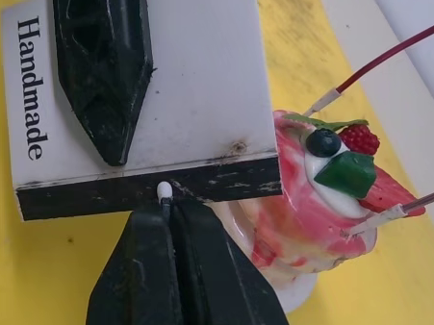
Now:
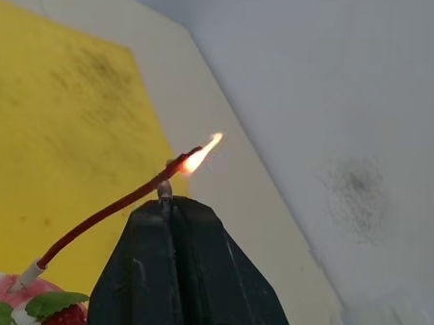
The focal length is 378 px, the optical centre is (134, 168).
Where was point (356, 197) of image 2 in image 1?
out of view
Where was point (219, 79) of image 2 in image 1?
[389, 14]
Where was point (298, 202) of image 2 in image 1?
out of view
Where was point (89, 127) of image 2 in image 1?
[284, 43]
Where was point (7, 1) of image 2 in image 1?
out of view
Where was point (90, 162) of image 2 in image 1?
[289, 73]
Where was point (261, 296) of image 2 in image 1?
on the gripper
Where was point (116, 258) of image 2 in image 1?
on the gripper
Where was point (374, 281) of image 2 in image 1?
out of view
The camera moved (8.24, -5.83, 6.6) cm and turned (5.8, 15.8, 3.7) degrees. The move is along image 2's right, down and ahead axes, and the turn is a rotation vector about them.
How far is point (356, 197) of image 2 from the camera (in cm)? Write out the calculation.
Match in image 1: out of view, so can't triangulate
Estimated depth ≈ 58.3 cm
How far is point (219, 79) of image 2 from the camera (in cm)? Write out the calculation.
Match in image 1: (389, 14)
Lens distortion: too large to triangulate
Estimated depth ≈ 81.2 cm
